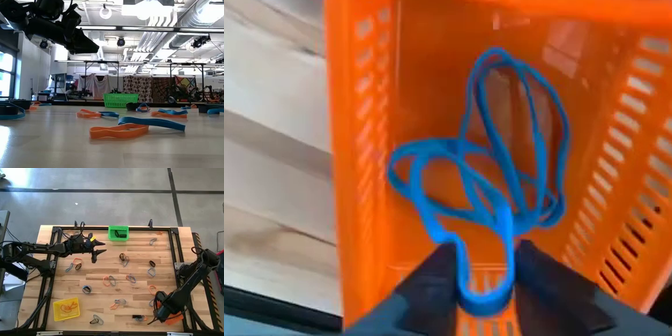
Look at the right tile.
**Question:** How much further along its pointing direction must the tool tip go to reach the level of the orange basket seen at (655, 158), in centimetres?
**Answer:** ~3.3 centimetres.

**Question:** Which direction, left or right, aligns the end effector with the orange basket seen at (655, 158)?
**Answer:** Right.

